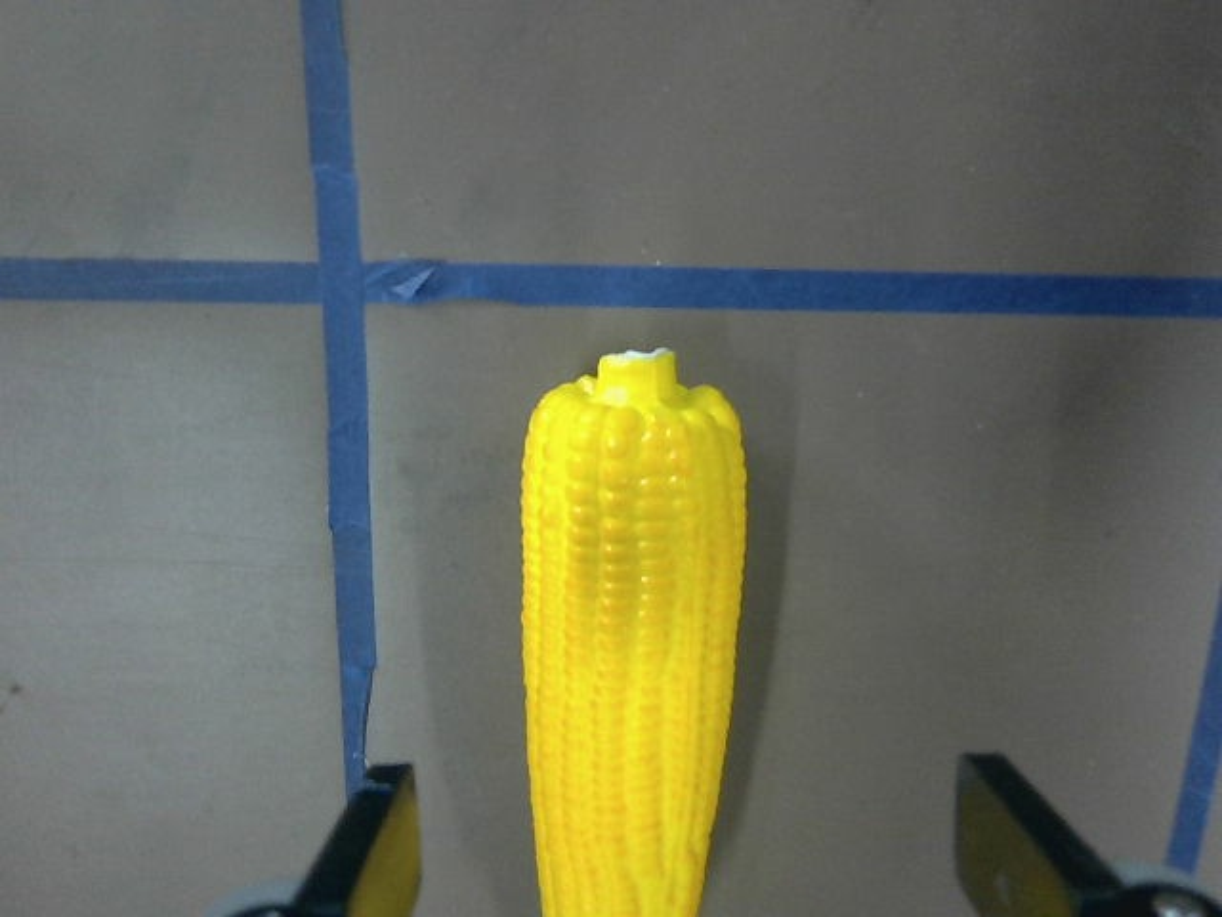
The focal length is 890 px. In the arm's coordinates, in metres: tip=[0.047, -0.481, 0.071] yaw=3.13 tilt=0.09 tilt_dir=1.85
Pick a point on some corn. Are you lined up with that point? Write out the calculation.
Corn: pixel (634, 476)
Going straight down, the gripper lands at: (666, 698)
Error right in the image ~ -0.007 m
Error up in the image ~ 0.050 m
Image right, in the arm's axes = (cos(yaw), sin(yaw)) = (cos(3.13), sin(3.13)) = (-1.000, 0.012)
Image up, in the arm's axes = (-sin(yaw), cos(yaw)) = (-0.012, -1.000)
Move = error right * image right + error up * image up = -0.007 * (-1.000, 0.012) + 0.050 * (-0.012, -1.000) = (0.006, -0.050) m
Target = tip + move = (0.047, -0.481) + (0.006, -0.050) = (0.053, -0.531) m
Length of the move = sqrt(0.006**2 + (-0.050)**2) = 0.050 m
Lined up (within 0.02 m)? 0.050 >= 0.02, so no
